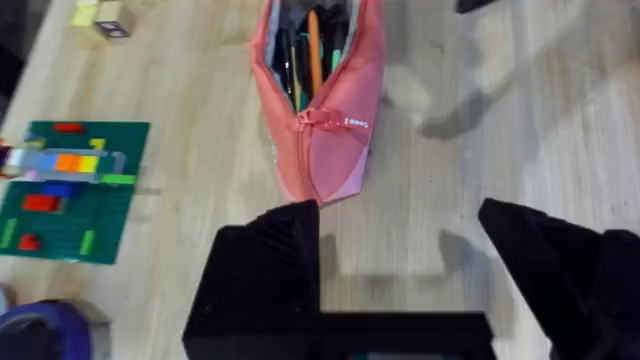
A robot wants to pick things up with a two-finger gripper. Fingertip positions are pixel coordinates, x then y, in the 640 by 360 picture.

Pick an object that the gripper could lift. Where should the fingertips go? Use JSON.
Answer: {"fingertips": [[18, 253], [48, 230]]}

